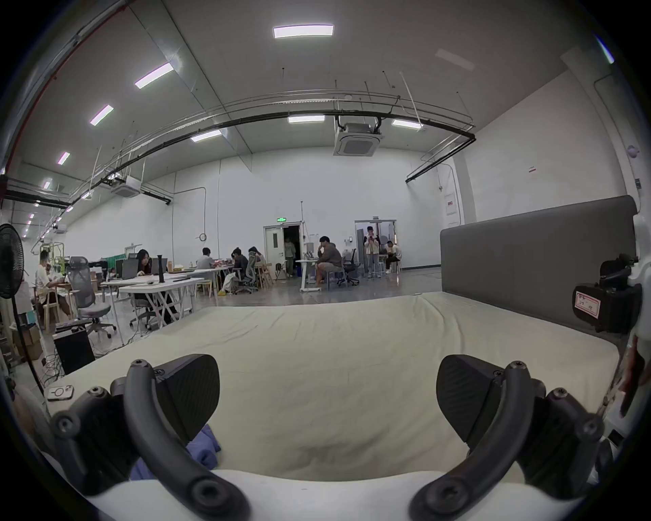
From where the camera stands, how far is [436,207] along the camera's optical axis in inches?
288.47

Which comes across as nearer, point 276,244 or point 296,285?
point 296,285

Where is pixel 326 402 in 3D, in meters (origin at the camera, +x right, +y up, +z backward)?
(0.002, -0.352, -0.399)

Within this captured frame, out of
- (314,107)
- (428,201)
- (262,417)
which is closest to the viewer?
(262,417)

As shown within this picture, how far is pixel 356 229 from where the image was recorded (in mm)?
7243

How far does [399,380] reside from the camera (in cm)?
45.1

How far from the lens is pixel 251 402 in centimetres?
38.8

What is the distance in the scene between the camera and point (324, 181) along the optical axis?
23.388 ft

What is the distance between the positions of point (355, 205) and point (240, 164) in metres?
5.076

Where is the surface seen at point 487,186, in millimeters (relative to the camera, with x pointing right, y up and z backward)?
(6065, 2814, -5244)

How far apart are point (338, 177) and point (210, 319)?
7.213 metres

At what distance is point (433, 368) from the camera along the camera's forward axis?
467mm

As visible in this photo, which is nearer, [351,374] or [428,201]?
[351,374]

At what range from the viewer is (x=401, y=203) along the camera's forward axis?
729.9 centimetres

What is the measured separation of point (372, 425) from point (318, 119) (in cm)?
684.8

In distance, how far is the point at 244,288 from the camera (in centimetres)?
468.9

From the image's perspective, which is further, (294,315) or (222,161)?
(222,161)

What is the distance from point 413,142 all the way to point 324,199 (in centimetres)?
450.4

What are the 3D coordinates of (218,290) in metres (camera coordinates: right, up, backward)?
(-2.828, -0.784, -4.556)

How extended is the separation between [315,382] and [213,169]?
9005 mm

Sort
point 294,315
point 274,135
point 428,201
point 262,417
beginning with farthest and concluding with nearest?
point 428,201 → point 274,135 → point 294,315 → point 262,417

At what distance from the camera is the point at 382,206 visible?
7.273 meters

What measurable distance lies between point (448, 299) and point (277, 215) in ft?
22.232
